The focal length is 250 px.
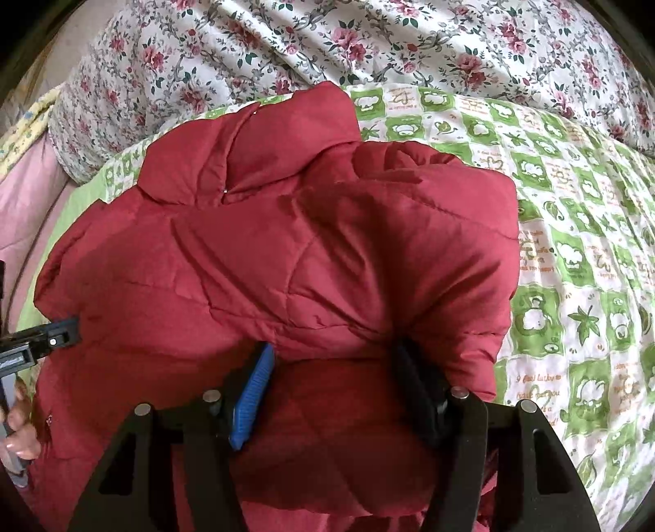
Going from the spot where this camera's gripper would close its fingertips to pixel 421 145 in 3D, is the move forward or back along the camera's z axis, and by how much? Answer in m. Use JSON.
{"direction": "forward", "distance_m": 0.033}

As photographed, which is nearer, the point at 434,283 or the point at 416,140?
the point at 434,283

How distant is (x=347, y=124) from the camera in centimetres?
19.4

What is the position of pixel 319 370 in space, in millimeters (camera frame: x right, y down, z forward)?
(-6, 41, 108)

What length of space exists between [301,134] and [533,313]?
20.9 cm

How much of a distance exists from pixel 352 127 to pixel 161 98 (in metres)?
0.309

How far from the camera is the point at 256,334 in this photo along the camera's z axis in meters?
0.116

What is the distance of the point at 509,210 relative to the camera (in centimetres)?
9.7

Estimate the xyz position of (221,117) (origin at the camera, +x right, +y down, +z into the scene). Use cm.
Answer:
(-12.4, -18.2, 22.0)

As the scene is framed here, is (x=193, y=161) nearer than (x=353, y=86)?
Yes

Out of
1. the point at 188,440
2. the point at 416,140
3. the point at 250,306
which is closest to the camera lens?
the point at 188,440

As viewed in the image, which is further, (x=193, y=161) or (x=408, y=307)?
(x=193, y=161)

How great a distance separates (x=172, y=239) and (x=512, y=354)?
8.44 inches

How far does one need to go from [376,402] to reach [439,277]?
5.4 cm

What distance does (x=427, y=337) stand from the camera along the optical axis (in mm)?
95

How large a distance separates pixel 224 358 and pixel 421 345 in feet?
0.302

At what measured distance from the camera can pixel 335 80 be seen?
0.239 m

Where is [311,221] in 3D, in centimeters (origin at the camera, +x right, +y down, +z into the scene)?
(-0.9, -2.7, 11.3)

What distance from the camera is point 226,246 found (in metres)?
0.121

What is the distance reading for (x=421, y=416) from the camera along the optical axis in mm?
69

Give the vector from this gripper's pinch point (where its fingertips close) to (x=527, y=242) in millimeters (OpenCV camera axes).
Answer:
(131, -62, 2)

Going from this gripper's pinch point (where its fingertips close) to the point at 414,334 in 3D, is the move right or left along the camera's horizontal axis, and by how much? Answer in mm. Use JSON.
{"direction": "right", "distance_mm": 33}

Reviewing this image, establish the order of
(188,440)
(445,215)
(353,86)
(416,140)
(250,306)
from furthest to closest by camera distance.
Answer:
(353,86) → (416,140) → (250,306) → (445,215) → (188,440)

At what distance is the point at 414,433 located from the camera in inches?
2.70

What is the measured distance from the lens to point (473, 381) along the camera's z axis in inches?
3.07

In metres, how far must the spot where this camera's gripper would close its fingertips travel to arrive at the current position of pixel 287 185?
0.134

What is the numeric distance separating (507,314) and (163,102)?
462mm
